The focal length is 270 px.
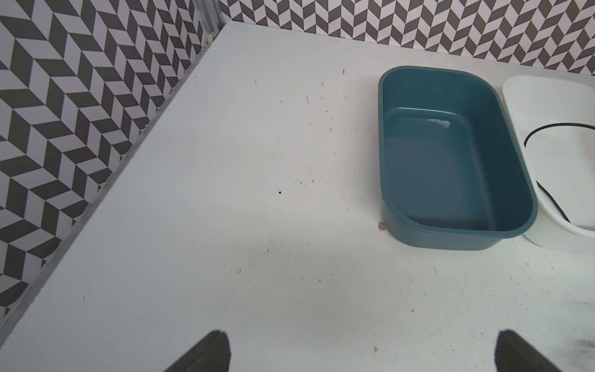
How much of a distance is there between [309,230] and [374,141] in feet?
0.535

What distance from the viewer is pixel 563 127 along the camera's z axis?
35.8 cm

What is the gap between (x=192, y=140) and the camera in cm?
42.2

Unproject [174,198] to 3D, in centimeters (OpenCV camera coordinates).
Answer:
(-14.2, 1.6, 36.7)

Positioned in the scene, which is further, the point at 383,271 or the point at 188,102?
the point at 188,102

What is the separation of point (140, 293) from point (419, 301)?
280 millimetres

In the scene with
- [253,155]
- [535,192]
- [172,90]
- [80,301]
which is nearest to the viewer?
[535,192]

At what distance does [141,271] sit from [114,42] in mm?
298

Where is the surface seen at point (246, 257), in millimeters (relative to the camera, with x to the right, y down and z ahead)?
(-51, 74, 312)

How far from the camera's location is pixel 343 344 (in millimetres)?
252

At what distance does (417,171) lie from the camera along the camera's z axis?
345 millimetres

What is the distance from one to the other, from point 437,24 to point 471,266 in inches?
17.77

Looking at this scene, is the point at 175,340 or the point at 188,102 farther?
the point at 188,102

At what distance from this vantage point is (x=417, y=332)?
0.810 feet

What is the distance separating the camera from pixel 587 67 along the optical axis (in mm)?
455

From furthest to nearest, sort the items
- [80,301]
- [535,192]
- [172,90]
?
[172,90]
[80,301]
[535,192]

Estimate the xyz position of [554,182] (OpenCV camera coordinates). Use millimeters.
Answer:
(353, -6, 310)

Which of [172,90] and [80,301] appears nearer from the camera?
[80,301]

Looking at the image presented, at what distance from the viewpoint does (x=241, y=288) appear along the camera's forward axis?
0.965 ft

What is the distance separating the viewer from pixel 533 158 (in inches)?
13.20

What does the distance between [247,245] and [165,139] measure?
20.5 centimetres

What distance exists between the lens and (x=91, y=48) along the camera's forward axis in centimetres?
40.7

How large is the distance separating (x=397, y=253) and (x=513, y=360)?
0.764 feet
